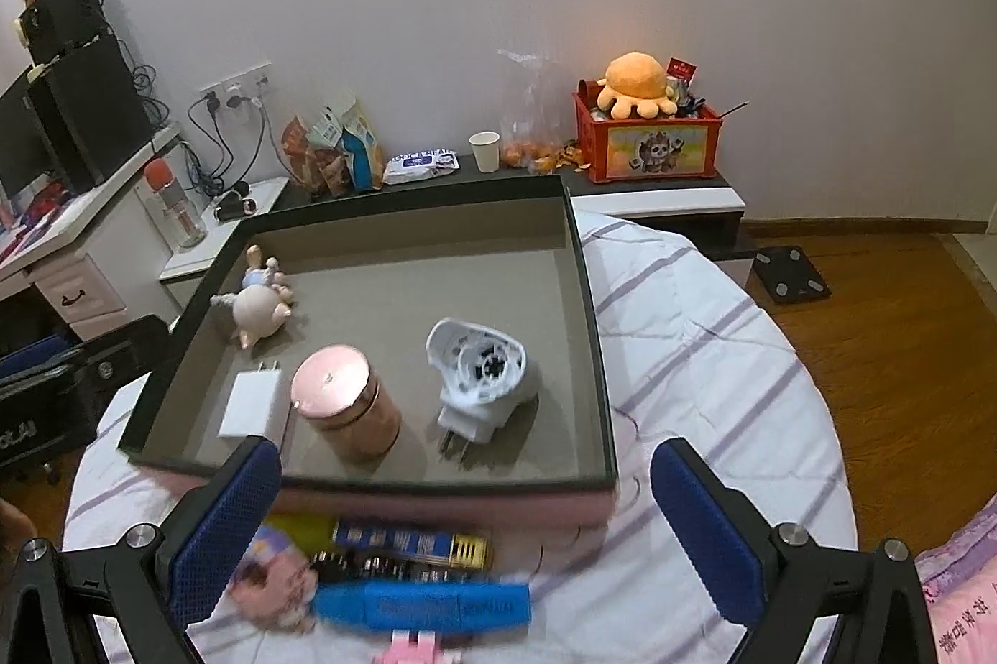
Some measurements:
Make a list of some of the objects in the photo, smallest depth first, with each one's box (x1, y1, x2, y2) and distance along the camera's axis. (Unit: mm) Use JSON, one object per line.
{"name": "blue marker pen", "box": [313, 580, 531, 634], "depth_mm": 169}
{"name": "pink white toy figure", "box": [229, 525, 318, 632], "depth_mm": 175}
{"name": "pink cylindrical jar", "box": [291, 345, 402, 456], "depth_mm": 216}
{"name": "white power charger", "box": [219, 362, 290, 446], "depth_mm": 255}
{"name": "white plush figurine", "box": [211, 245, 293, 349], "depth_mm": 307}
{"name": "orange octopus plush", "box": [597, 52, 678, 120], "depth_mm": 835}
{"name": "clear plastic bottle", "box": [144, 158, 207, 248], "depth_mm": 884}
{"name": "red storage box", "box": [574, 80, 722, 183], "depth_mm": 909}
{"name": "white paper cup", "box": [469, 132, 501, 173], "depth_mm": 1033}
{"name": "black bathroom scale", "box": [753, 246, 831, 303], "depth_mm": 1183}

